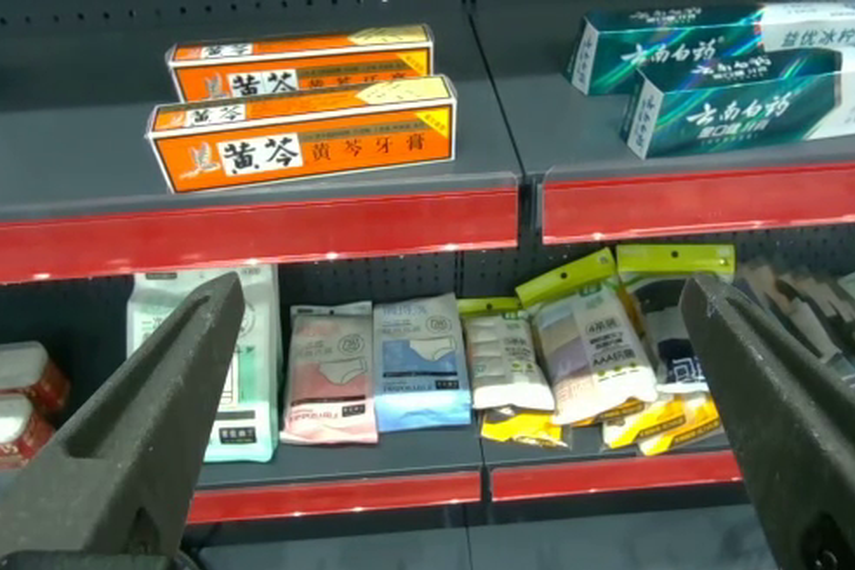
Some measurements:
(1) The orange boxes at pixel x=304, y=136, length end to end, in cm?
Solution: 18.1
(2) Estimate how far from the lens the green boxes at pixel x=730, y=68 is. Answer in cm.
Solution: 36.3
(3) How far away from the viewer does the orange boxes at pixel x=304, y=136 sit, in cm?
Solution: 35.0
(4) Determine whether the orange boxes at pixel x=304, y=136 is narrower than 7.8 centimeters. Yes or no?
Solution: Yes.
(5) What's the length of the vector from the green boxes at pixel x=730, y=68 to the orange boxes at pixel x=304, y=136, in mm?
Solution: 272
